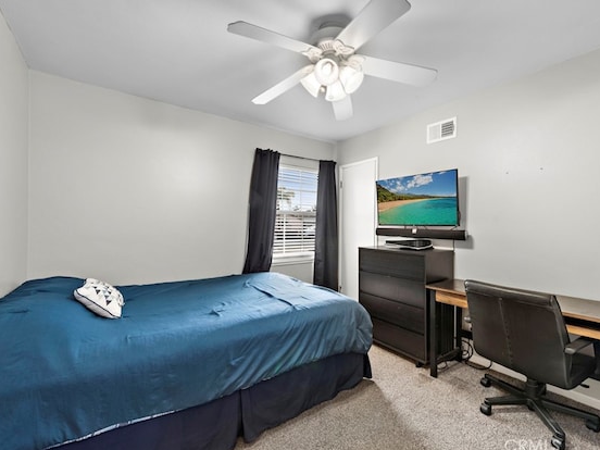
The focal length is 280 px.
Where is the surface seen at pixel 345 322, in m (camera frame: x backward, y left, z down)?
(-2.11, -0.34, 0.73)

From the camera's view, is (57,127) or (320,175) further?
(320,175)

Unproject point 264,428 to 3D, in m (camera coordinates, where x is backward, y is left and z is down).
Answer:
(-1.76, 0.21, 1.27)

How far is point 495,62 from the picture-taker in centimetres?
208

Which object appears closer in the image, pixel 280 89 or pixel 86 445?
pixel 86 445

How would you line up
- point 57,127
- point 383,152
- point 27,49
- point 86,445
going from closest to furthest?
point 86,445 → point 27,49 → point 57,127 → point 383,152

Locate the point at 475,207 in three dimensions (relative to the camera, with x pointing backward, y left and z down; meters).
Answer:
(-2.58, -1.66, -0.17)

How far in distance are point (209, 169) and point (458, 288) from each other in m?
2.79

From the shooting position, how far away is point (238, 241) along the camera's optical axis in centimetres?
344

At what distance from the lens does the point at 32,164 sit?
2398 millimetres

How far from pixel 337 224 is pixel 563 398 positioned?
2824mm

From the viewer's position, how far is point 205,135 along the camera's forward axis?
3.20m

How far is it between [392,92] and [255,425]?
285 cm

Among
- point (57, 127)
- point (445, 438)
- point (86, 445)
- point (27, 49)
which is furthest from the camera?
point (57, 127)

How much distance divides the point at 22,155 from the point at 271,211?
2228mm

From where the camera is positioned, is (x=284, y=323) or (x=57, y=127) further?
(x=57, y=127)

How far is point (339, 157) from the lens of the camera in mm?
4179

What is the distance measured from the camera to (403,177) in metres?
3.01

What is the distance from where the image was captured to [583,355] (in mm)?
1669

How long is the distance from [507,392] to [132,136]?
3.90 m

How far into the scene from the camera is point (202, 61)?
2.18 metres

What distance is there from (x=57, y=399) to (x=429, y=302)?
2479 millimetres

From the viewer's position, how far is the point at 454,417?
72.6 inches
